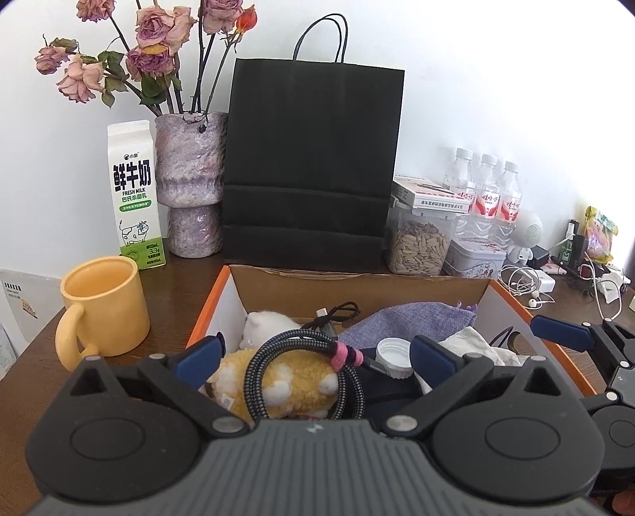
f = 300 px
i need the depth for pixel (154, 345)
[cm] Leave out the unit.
27.8
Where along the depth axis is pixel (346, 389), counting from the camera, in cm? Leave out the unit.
20.0
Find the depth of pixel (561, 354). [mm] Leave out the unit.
199
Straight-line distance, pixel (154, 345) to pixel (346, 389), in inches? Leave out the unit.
8.3
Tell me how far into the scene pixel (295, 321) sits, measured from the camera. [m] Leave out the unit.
0.338
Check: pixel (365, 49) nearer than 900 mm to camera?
Yes
